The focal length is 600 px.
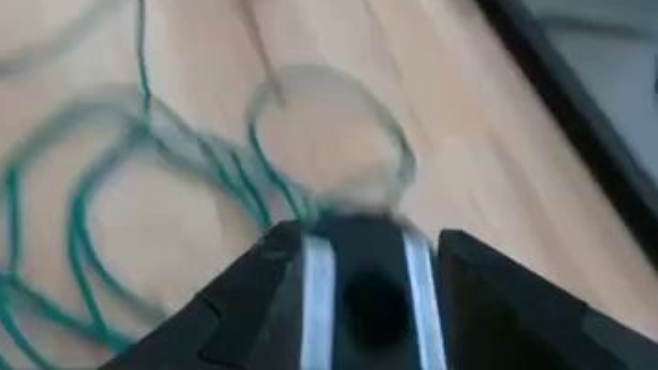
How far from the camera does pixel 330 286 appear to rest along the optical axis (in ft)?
0.59

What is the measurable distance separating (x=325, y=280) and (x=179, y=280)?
0.194 ft

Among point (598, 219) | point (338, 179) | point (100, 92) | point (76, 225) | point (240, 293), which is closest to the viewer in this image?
point (240, 293)

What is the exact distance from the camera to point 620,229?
327 millimetres

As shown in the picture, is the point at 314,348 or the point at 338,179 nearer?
the point at 314,348

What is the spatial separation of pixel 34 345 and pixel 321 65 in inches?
7.55

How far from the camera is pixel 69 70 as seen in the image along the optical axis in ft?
0.79

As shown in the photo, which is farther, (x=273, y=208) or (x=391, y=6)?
(x=391, y=6)

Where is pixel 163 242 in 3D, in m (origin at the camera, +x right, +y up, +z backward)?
(-0.060, -0.020, -0.214)

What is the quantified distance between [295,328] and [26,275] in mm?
132

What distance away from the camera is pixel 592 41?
2.28m

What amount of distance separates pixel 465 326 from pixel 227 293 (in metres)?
0.04

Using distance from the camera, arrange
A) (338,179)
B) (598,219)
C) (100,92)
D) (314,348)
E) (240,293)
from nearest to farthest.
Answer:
1. (240,293)
2. (314,348)
3. (100,92)
4. (338,179)
5. (598,219)

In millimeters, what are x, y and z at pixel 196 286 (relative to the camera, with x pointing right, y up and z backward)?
(-47, -35, -210)

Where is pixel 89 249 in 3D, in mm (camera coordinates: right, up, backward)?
(-81, -22, -201)

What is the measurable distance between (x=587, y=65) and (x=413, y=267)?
86.77 inches

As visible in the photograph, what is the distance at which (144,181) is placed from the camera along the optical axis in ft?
0.74

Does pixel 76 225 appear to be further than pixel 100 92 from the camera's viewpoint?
No

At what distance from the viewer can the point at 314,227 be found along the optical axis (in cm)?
18.7

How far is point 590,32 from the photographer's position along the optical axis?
2.33 m

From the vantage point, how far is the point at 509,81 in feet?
1.23

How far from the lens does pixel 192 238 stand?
22.0cm

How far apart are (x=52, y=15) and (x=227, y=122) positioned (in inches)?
3.57
